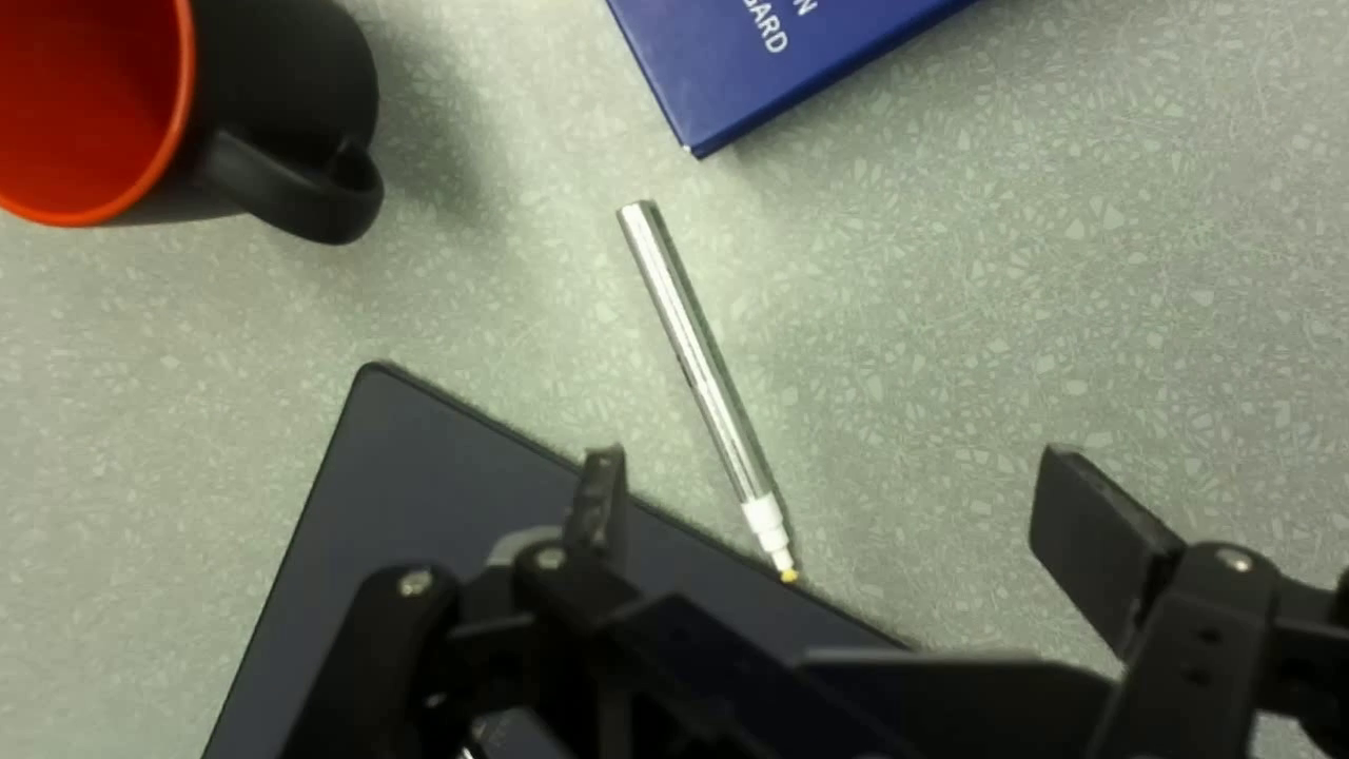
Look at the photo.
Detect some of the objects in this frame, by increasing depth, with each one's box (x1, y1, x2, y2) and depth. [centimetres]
blue box: [608, 0, 974, 158], 19.4 cm
black mug: [0, 0, 384, 245], 22.5 cm
silver marker pen: [618, 200, 798, 583], 24.3 cm
dark gray tablet: [204, 365, 898, 759], 27.3 cm

